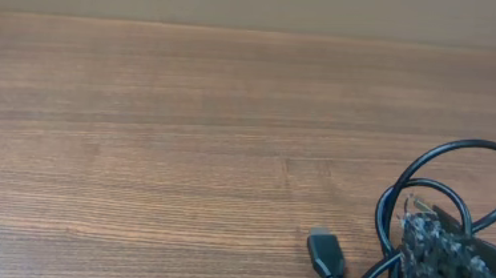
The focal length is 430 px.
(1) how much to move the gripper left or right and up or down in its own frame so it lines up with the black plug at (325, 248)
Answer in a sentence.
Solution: It's 8.0 cm to the right and 15.7 cm down.
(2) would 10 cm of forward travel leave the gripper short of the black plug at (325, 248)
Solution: yes
